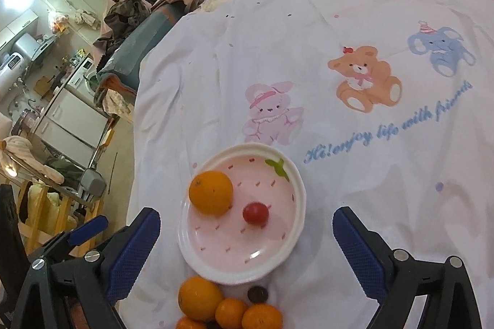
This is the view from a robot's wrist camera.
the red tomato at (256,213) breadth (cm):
3
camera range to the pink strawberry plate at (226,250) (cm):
28
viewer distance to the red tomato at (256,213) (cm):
27
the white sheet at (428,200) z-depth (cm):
17
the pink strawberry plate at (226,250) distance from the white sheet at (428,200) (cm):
26
